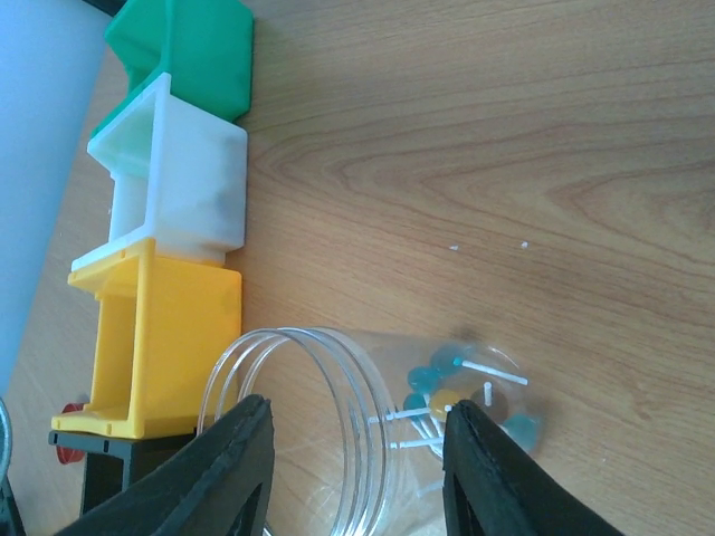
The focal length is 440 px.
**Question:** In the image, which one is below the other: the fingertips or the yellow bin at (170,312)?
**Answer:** The fingertips appear below the yellow bin at (170,312) in the image.

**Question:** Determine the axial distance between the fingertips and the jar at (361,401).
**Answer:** Roughly 10.3 centimetres ahead of the tips.

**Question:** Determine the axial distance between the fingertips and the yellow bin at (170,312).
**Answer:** Roughly 16.2 centimetres ahead of the tips.

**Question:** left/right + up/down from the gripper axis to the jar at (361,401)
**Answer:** The sideways and vertical offset from the gripper's axis to the jar at (361,401) is 0.1 centimetres left and 9.0 centimetres down.

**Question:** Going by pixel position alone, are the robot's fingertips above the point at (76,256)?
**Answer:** No.

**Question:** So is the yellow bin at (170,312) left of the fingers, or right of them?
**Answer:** Easy: left.

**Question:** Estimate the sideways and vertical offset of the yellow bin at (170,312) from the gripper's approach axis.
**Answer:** The gripper should go 12.2 centimetres left and 7.3 centimetres down.

